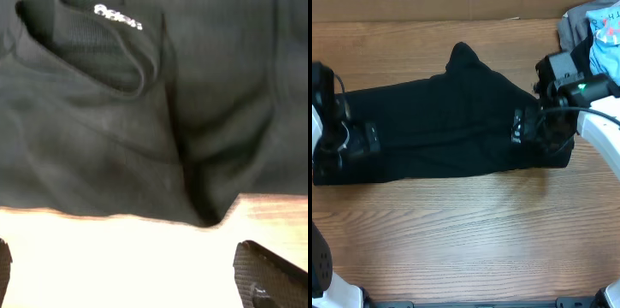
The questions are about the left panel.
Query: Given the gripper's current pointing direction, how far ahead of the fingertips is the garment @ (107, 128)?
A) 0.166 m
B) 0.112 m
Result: B) 0.112 m
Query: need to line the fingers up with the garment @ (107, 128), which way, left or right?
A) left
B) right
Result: A) left
